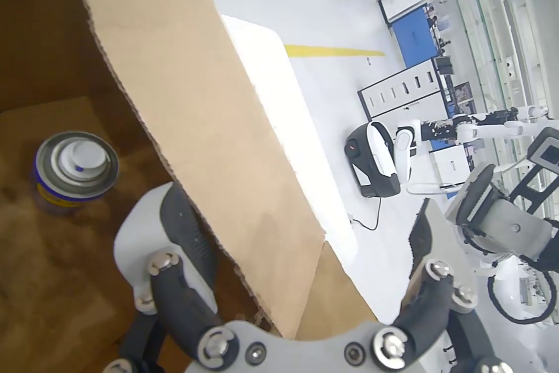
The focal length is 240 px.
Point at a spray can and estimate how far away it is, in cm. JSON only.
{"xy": [76, 169], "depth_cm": 13.5}
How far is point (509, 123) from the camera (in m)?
1.509
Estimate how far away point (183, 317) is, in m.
0.064
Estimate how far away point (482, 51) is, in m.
4.946
